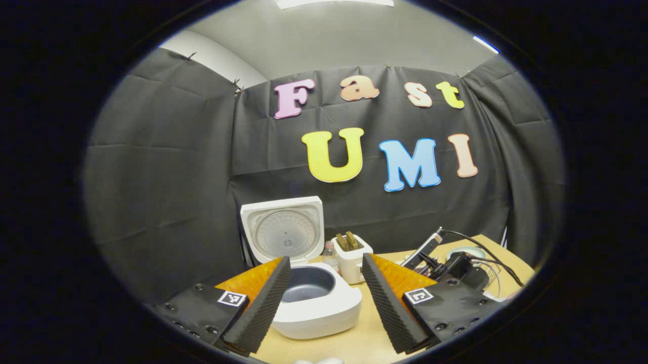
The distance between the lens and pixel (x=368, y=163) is 0.85 m.
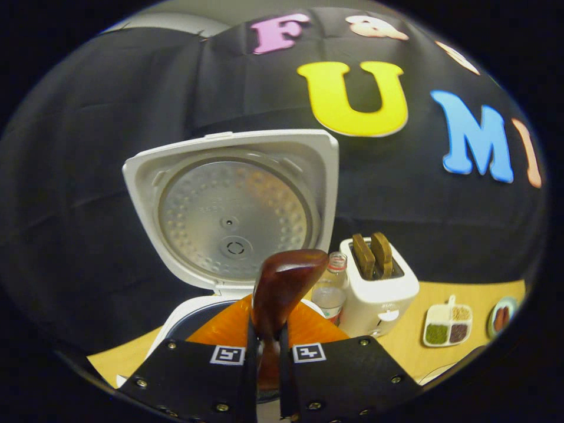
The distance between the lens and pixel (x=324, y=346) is 0.06 m.
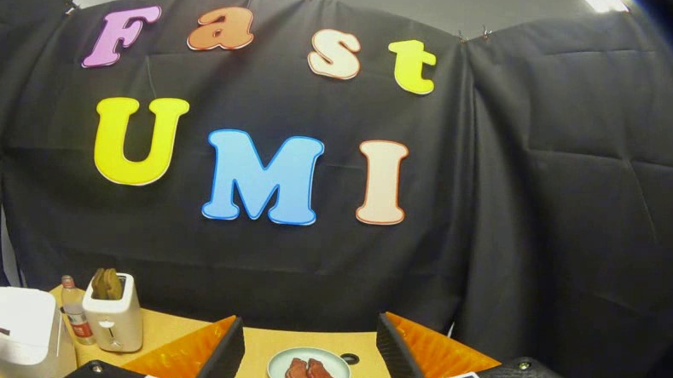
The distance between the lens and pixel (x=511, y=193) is 0.81 m.
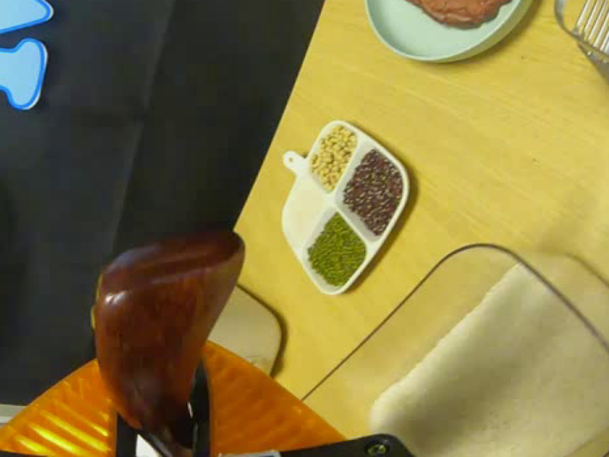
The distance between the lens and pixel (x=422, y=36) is 0.34 m.
